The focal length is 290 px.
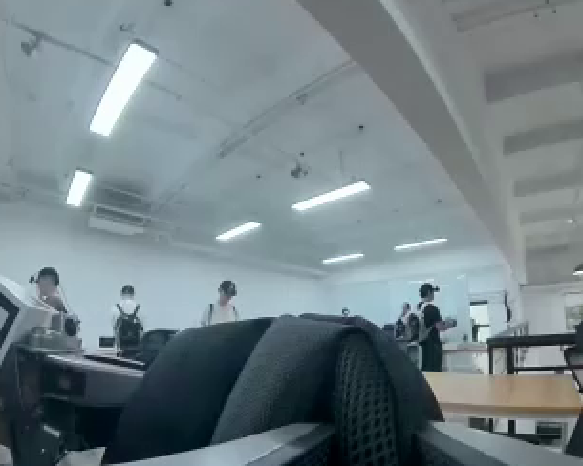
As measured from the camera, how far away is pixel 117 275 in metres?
5.507

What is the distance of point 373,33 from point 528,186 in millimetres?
5507

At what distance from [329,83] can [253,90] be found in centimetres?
82.3

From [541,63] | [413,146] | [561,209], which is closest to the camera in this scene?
[541,63]

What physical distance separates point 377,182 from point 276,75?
2995 millimetres

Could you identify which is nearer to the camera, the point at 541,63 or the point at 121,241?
the point at 541,63

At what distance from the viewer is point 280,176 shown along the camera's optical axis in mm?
5181

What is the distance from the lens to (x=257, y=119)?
3.393 metres

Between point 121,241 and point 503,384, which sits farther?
point 121,241

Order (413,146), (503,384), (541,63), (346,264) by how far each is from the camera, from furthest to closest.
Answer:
(346,264)
(413,146)
(541,63)
(503,384)

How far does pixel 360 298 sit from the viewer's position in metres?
7.128

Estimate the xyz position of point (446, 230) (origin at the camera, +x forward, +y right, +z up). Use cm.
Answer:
(649.3, 379.3, 16.0)

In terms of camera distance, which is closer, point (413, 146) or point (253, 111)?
point (253, 111)

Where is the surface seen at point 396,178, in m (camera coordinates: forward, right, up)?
(5.032, 1.863, 1.038)

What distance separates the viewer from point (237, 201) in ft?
20.384

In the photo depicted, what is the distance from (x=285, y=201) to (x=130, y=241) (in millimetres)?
3230

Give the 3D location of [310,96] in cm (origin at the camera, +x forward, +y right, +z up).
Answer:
(300.4, 15.3, 144.3)

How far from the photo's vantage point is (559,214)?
15.678 ft

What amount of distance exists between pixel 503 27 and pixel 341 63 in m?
1.557

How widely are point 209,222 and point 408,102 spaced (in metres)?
5.914

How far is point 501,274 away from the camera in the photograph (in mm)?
5781

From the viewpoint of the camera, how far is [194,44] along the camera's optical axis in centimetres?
251.4

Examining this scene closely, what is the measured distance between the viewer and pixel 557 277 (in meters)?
5.302
